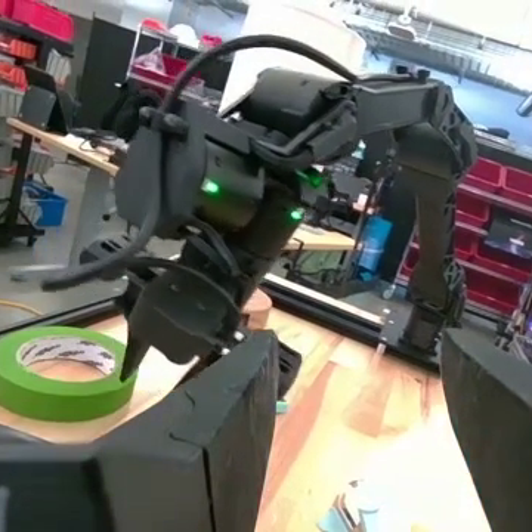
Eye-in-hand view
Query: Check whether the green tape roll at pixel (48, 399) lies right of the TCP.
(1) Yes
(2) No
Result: 2
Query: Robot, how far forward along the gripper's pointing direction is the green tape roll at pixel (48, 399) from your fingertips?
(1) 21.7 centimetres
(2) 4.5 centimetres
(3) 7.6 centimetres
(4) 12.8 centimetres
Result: 1
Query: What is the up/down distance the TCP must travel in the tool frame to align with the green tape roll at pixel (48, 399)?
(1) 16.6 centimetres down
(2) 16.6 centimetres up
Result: 1
